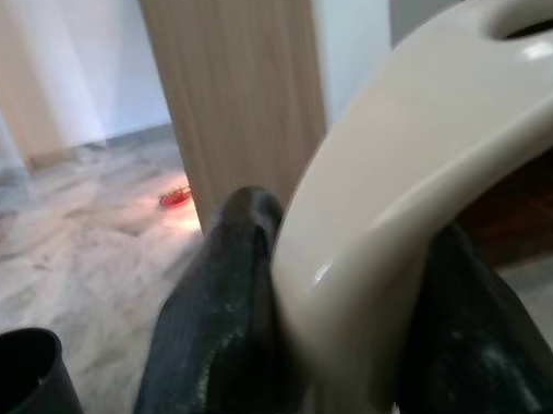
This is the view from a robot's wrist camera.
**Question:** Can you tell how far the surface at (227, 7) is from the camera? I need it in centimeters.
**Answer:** 107.2

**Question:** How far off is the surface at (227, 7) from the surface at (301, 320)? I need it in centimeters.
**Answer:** 113.6

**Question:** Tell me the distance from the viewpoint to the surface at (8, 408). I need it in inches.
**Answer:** 37.8

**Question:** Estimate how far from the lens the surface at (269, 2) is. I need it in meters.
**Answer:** 1.094

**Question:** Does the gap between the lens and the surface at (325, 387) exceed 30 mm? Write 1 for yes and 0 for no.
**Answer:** 1

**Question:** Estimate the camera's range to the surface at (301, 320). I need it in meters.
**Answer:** 0.063

